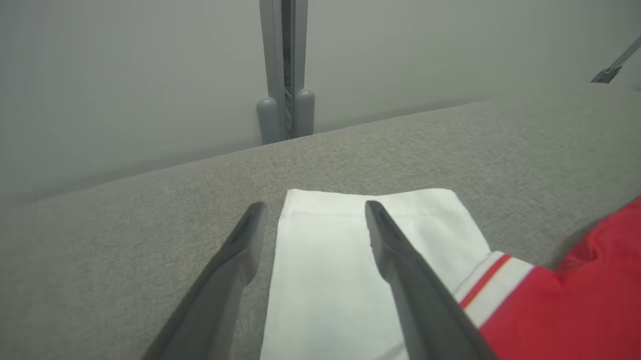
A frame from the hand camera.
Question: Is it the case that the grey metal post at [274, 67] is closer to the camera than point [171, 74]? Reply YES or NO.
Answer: NO

